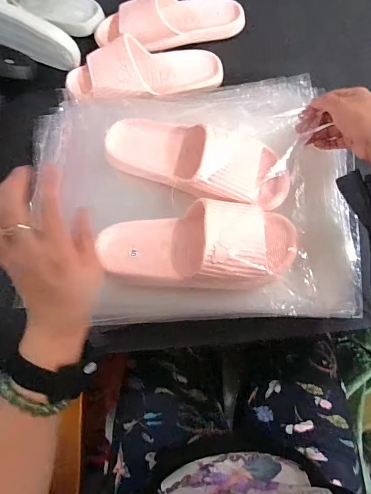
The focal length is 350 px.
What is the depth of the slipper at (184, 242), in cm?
43.6
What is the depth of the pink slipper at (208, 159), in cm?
47.8
